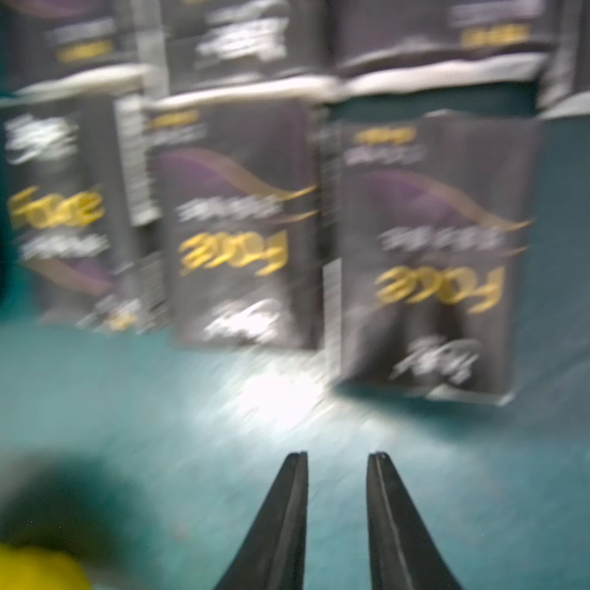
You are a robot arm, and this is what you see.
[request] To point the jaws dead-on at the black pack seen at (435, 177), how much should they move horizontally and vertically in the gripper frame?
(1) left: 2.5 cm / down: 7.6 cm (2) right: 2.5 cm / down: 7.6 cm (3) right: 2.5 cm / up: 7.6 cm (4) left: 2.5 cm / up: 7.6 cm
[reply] 3
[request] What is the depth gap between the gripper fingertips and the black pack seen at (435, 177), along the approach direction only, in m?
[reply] 0.016 m
